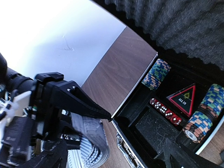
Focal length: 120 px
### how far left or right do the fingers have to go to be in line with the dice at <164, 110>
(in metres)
Right 0.099 m

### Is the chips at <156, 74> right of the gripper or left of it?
Right

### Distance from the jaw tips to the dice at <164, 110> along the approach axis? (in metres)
0.115 m

